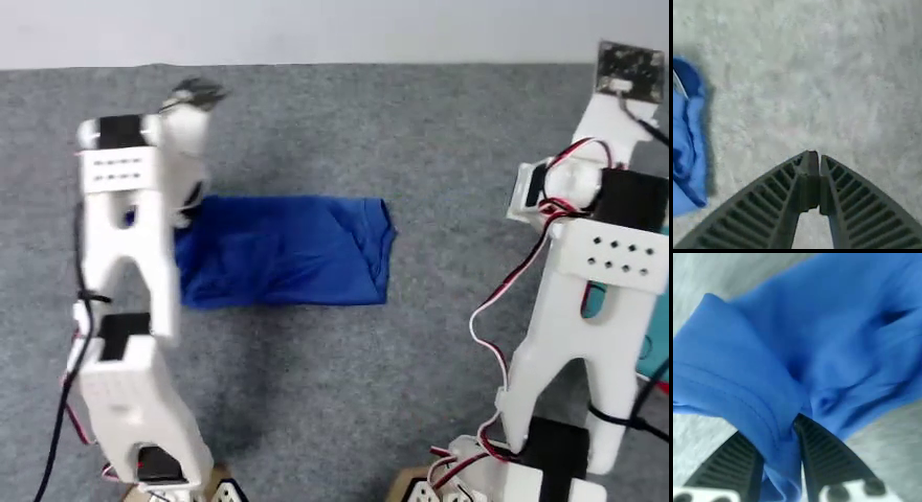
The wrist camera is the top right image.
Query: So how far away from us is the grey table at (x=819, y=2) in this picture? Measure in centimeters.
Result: 29.8cm
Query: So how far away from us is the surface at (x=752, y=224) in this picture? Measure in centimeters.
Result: 10.0cm
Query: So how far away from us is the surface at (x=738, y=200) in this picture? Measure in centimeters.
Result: 10.6cm
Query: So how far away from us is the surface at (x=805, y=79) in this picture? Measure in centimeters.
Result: 29.8cm
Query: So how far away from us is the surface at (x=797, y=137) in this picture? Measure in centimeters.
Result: 29.9cm
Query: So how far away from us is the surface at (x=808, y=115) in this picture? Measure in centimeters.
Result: 29.7cm
